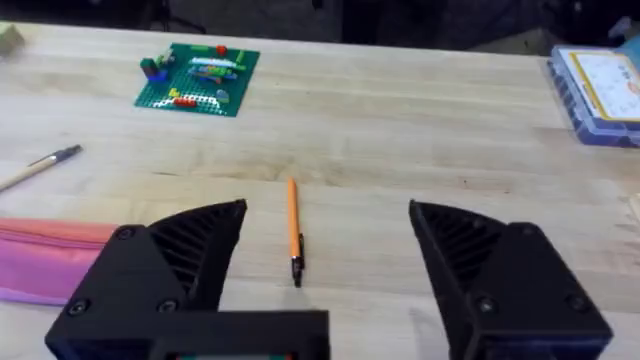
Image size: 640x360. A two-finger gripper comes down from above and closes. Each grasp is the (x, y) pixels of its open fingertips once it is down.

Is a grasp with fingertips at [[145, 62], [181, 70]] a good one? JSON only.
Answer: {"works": true}

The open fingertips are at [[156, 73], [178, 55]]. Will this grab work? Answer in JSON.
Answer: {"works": false, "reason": "finger_hits_object"}

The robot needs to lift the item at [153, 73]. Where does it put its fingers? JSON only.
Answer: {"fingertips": [[147, 83], [176, 51]]}

